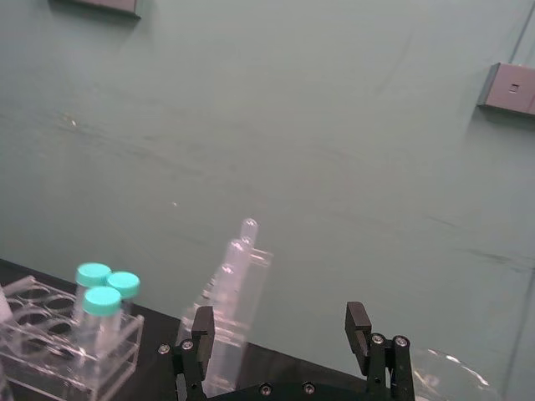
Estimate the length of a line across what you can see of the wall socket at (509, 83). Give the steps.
Physical size ≈ 8.7 cm
Endpoints: (506, 109), (513, 64)
Size in the image = √((513 - 506)² + (109 - 64)²) = 46 px
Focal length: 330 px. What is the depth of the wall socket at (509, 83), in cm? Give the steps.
Depth = focal length × physical size / size in the image = 330 × 8.7 / 46 = 62.4 cm
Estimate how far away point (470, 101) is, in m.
0.700
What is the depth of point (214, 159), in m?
0.819
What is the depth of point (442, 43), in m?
0.687
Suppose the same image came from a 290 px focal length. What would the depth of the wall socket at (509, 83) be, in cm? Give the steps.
Depth = focal length × physical size / size in the image = 290 × 8.7 / 46 = 54.8 cm
